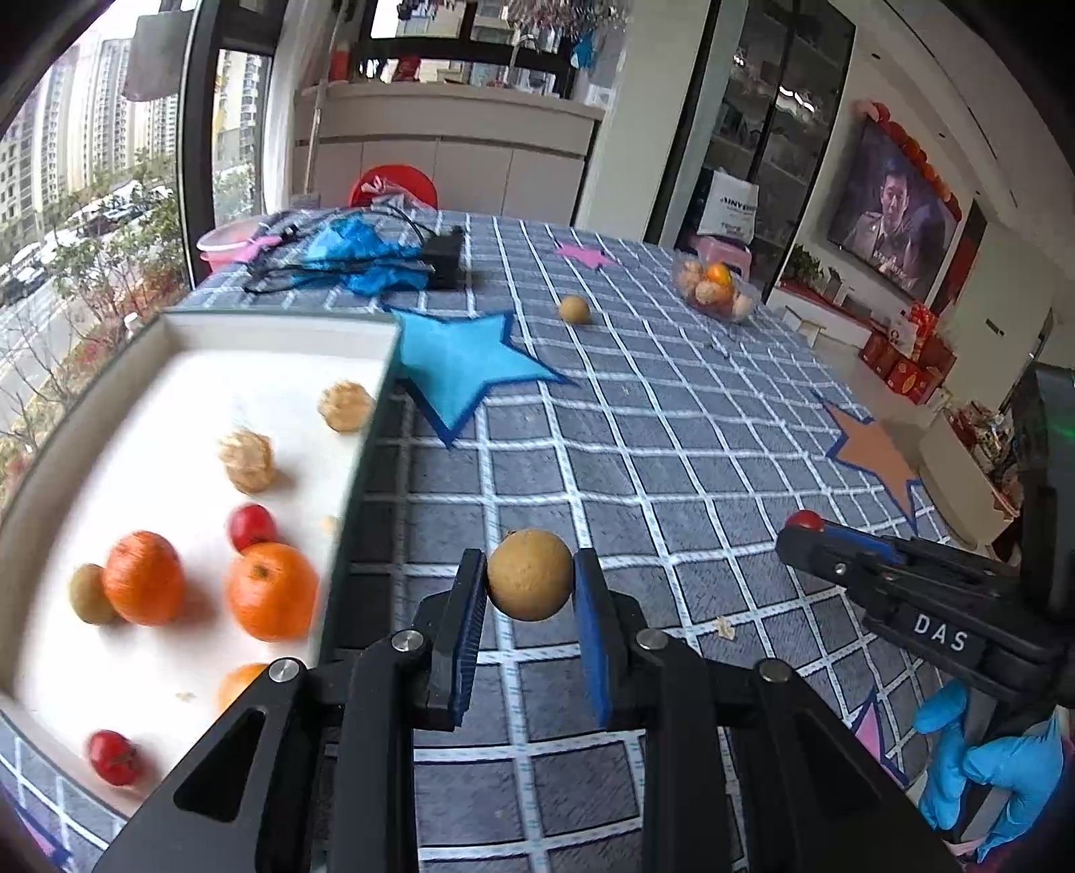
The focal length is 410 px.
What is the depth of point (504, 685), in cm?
14.0
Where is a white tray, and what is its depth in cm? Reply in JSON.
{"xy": [281, 364], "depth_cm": 23.7}
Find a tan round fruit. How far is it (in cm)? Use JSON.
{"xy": [572, 307], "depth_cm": 34.1}
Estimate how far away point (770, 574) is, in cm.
19.8
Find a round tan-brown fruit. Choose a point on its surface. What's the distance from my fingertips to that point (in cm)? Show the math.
Where the fingertips would meet: at (526, 566), depth ≈ 13.1 cm
Round tan-brown fruit: at (528, 571), depth ≈ 10.5 cm
Ahead = object depth - fingertip depth = 10.5 - 13.1 = -2.6 cm
Right of the fingertips ≈ 0.1 cm
Down from the fingertips ≈ -0.5 cm
Distance = √(ahead² + right² + down²) = √((-2.6)² + 0.1² + (-0.5)²) = 2.6 cm
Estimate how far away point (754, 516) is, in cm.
22.7
